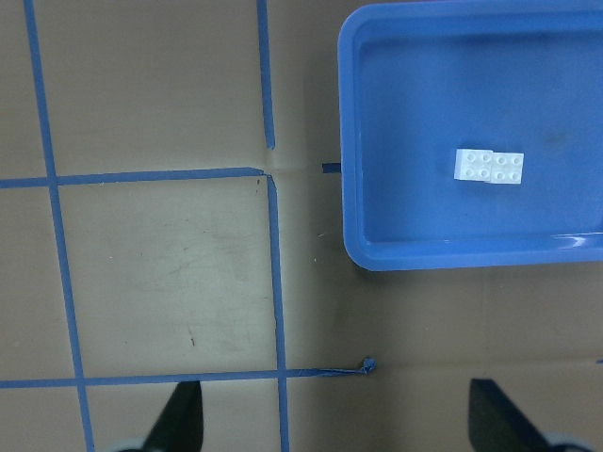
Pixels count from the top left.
So how far away from us is the surface at <555, 430> in this picture (inches)? Answer: ~21.0 inches
Give me the depth of the surface at <560, 290>. Give it in inches. Answer: ~19.7 inches
How far away from the viewer does the surface at <496, 367> sit (inches)? Answer: ~20.4 inches
What's the camera's distance to the surface at <86, 411> (inches)? Answer: ~20.8 inches
What's the 3D distance the surface at <560, 290> to the surface at <86, 411> (inches)? Answer: ~22.8 inches
Estimate how far the surface at <457, 115> lies from the surface at <496, 367> in the physical scene. Give it in inches. Answer: ~11.7 inches
Next, the distance between the surface at <555, 430> and the surface at <109, 238>. Give it in inches. Answer: ~22.8 inches
